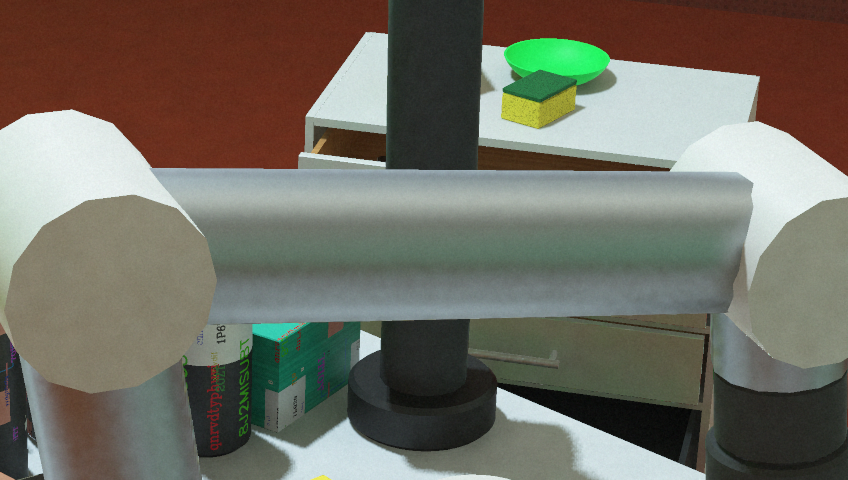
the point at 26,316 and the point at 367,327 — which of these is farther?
the point at 367,327

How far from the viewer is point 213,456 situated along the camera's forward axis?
178.0 centimetres

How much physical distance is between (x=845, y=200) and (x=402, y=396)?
606 mm

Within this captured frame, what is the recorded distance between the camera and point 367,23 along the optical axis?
4961 millimetres

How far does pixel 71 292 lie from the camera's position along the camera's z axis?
1099 millimetres

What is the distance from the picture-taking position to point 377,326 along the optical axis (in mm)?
3121

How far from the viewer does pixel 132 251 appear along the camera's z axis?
110.2 cm

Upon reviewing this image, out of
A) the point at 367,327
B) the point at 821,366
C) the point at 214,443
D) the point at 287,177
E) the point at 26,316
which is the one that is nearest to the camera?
the point at 26,316

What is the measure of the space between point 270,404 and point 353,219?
0.656 meters

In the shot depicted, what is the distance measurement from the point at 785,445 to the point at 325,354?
1.922ft

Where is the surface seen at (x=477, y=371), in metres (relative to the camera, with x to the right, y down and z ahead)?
(0.039, 0.097, 1.844)

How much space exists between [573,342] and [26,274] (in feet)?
6.628

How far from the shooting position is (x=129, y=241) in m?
1.099

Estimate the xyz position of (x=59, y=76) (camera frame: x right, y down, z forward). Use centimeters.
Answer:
(-67.4, -30.2, 462.3)

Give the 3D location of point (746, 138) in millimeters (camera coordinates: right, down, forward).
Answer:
(171, -54, 1324)

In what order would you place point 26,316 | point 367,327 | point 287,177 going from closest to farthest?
1. point 26,316
2. point 287,177
3. point 367,327

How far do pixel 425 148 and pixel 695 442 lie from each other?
152.0 cm

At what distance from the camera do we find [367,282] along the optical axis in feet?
3.866

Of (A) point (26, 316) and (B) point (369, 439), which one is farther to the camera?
(B) point (369, 439)

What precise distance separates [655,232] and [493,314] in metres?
0.091

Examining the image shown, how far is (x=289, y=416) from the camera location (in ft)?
5.991

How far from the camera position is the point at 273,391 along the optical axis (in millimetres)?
1806

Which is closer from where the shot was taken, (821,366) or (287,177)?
(287,177)
